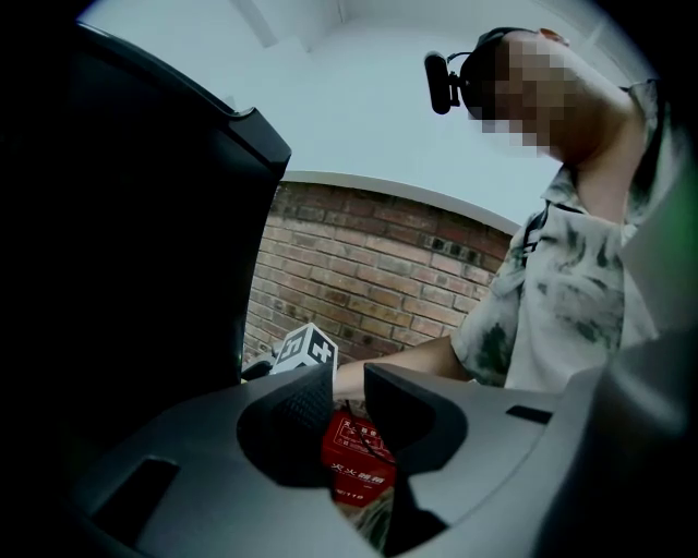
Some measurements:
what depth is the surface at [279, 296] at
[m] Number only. 0.682
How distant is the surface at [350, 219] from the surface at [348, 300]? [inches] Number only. 12.2
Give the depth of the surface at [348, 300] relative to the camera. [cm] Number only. 61.8
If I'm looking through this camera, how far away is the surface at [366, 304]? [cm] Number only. 60.3
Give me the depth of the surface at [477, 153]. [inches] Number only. 14.1
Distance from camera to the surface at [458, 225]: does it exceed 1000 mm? no
